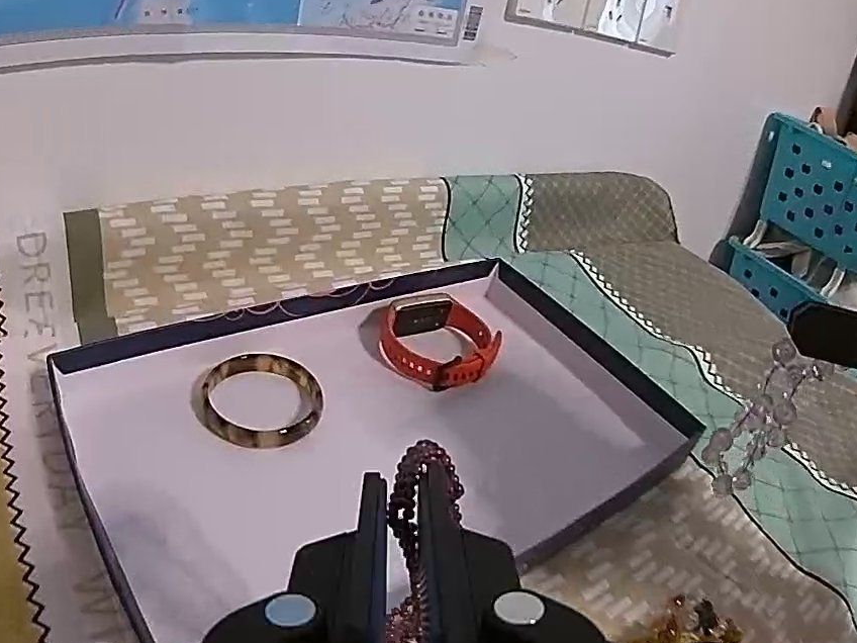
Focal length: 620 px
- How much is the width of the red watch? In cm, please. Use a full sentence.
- For the red watch, the width is 6.9 cm.
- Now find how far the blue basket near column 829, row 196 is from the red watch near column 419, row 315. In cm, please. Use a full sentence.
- The distance of the red watch near column 419, row 315 from the blue basket near column 829, row 196 is about 74.4 cm.
